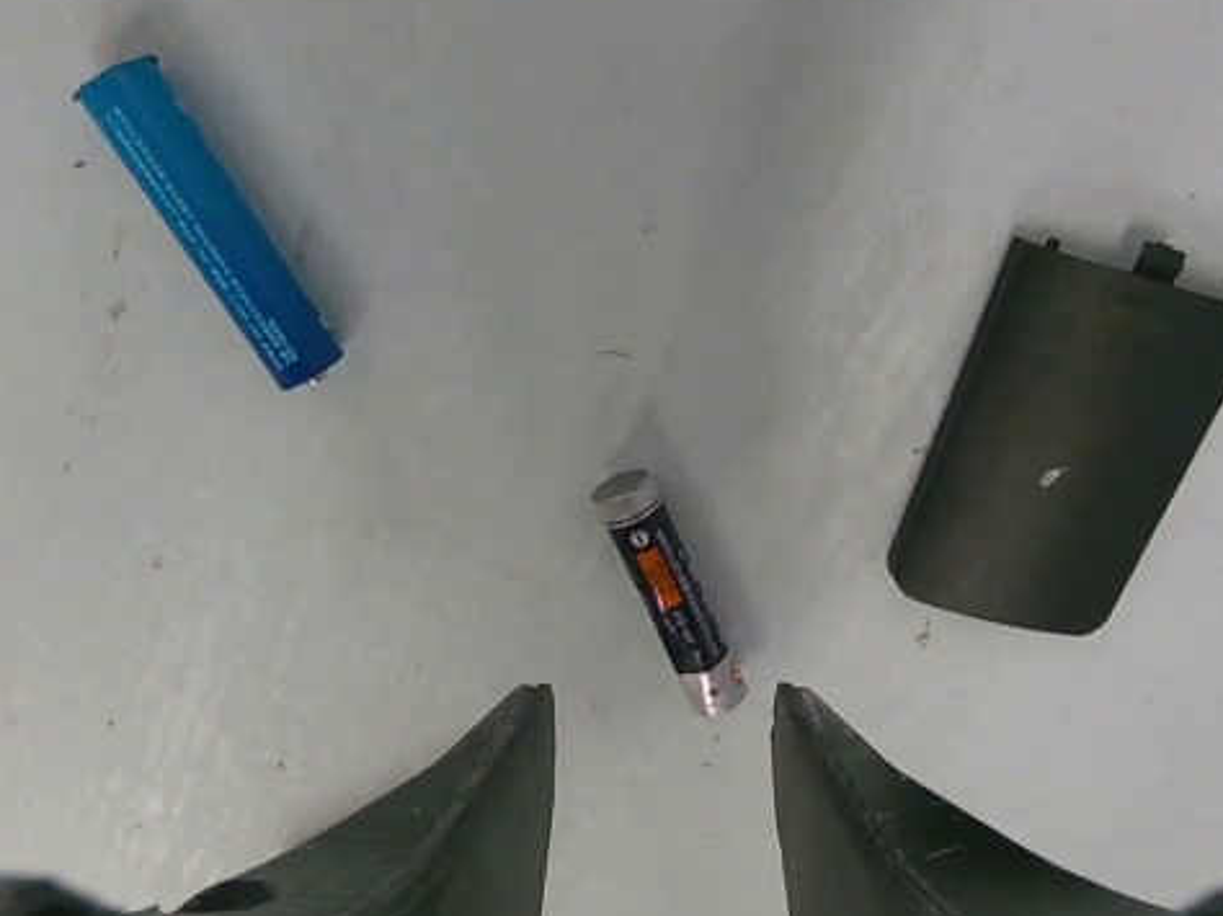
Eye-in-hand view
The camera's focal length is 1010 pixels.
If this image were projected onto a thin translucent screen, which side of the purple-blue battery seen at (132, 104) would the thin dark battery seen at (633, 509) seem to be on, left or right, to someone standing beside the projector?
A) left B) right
B

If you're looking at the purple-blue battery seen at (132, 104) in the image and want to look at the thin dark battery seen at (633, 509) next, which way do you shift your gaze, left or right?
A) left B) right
B

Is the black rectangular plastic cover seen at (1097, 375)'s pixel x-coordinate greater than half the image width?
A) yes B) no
A

